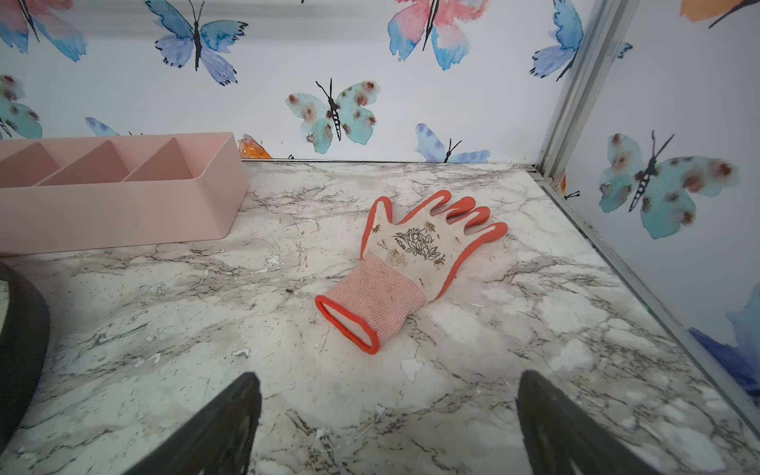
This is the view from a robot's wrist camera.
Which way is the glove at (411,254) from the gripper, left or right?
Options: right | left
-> right
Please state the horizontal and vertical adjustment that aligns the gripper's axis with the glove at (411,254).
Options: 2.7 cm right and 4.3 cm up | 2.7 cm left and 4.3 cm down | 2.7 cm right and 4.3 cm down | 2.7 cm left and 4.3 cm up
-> 2.7 cm right and 4.3 cm down
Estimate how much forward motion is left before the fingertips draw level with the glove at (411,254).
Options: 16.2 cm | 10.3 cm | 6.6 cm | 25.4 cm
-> 16.2 cm
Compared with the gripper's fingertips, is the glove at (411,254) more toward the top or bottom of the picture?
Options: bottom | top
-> top
